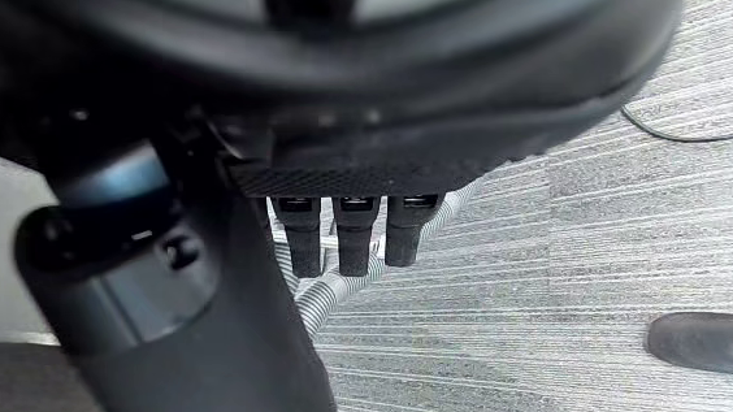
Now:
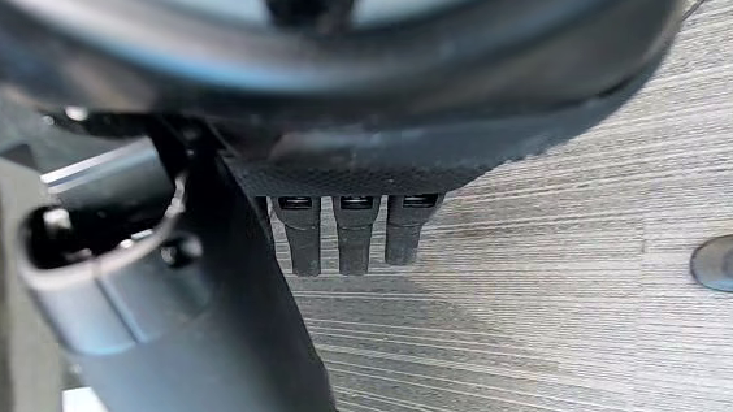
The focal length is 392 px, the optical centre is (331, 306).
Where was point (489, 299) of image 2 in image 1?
[583, 389]
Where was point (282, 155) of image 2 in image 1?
on the gripper
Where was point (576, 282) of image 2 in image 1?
[694, 376]
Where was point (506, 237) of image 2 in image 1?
[600, 320]
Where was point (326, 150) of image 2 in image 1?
on the gripper
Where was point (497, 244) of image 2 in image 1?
[589, 328]
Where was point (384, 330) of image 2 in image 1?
out of view
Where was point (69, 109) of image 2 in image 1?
on the gripper
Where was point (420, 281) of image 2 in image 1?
[495, 364]
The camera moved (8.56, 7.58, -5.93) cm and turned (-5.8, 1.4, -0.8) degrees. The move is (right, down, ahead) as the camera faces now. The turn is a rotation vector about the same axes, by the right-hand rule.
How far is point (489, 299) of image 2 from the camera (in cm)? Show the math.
Match in image 1: (583, 389)
Lens distortion: small
Corrected for the turn = (583, 389) rotated by (5.8, -1.4, 0.8) degrees = (565, 351)
Shift in x = 565 - 489 = 76 px
Pixels from centre = 565 - 331 = 234 px
Depth = (focal length · move right - pixels from centre · move ahead) / shift = (392 · 8.56 - 234 · (-5.93)) / 76 = (3355.52 - (-1387.62)) / 76 = 4743.14 / 76 = 62.4 cm
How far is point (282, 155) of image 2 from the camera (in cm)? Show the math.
Match in image 1: it moves with the camera, so can't triangulate
Estimated depth ≈ 6.8 cm
